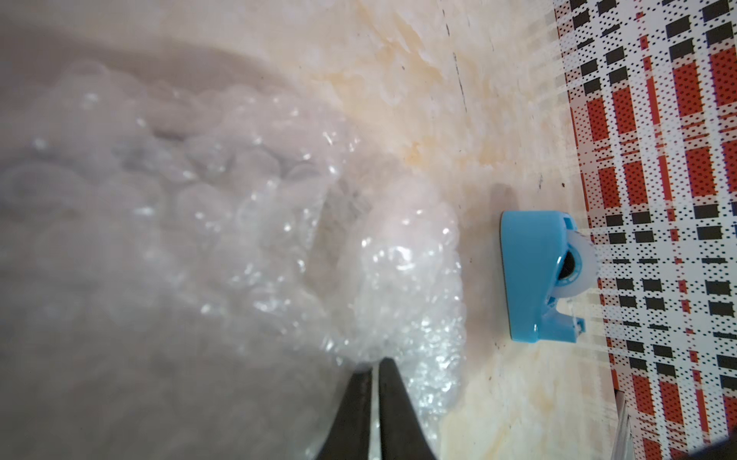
How far off is pixel (511, 267) from whoever took this picture?
approximately 20.9 centimetres
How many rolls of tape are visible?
There is one roll of tape.
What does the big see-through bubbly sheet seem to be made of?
Clear plastic
Estimate the true distance between pixel (570, 157) and the blue tape dispenser seen at (538, 279).
approximately 30.6 centimetres
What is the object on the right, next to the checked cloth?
A blue tape dispenser
